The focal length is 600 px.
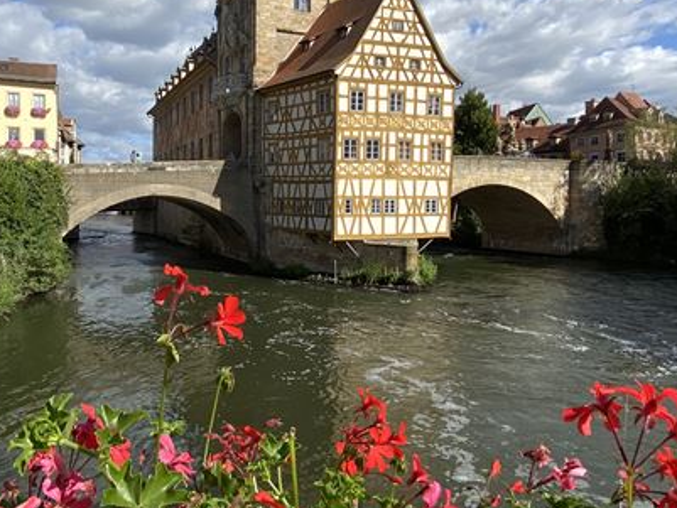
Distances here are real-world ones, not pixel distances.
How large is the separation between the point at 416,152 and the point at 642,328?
8789 mm

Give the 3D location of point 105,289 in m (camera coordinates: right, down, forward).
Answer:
(-7.92, 1.18, 19.27)

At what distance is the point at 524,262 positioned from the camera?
3032 centimetres

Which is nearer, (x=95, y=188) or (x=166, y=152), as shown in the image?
(x=95, y=188)

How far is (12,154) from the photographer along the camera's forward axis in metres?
17.5

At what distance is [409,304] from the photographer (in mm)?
18056

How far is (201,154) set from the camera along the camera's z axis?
3666 centimetres

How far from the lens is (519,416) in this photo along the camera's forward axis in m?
9.81

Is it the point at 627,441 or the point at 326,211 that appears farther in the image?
the point at 326,211

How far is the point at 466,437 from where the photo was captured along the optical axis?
8.81m

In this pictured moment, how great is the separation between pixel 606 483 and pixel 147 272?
1988 centimetres

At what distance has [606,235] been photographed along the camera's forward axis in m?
32.5

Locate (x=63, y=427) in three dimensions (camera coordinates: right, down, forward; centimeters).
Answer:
(-84, 52, 174)

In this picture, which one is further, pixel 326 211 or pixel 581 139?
pixel 581 139

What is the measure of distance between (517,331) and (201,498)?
1452 cm

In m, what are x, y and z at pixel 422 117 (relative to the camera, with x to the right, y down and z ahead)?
(2.83, -4.91, 21.52)

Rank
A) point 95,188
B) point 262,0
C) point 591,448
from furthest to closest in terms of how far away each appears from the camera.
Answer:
1. point 262,0
2. point 95,188
3. point 591,448

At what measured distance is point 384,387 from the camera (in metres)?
10.8

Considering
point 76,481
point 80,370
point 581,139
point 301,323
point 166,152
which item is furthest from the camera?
point 581,139

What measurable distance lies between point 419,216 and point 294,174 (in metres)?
4.76

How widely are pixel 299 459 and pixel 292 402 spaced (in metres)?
2.20

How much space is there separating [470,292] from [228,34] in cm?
1667

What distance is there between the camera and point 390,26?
20.2 meters
